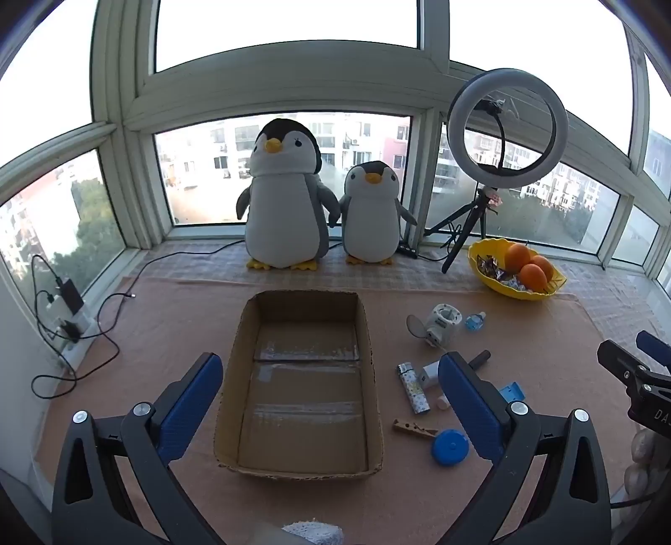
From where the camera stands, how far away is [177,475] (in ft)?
0.68

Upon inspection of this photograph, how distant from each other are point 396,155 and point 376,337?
39.8 centimetres

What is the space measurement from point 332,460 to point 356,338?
0.19m

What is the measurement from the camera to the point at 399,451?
25.6cm

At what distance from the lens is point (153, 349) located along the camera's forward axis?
14.08 inches

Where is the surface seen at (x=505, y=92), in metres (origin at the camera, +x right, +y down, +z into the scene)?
(0.346, -0.370, 0.318)

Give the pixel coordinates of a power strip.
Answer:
(68, 318)

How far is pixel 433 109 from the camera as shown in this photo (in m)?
0.40

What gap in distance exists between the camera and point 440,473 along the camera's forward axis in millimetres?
226

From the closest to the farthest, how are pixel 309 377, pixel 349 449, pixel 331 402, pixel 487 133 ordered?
pixel 349 449
pixel 331 402
pixel 309 377
pixel 487 133

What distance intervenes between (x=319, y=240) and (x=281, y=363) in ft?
0.88

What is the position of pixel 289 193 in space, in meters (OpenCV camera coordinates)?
(-0.074, -0.159, 0.455)

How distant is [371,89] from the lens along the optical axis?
38.2cm

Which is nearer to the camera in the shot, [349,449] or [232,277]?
[349,449]

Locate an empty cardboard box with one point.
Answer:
(235, 377)

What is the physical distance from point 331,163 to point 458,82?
0.33 meters

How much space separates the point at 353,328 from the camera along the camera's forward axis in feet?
1.33

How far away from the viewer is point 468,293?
48.2 cm

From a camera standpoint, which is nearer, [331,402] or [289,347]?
[331,402]
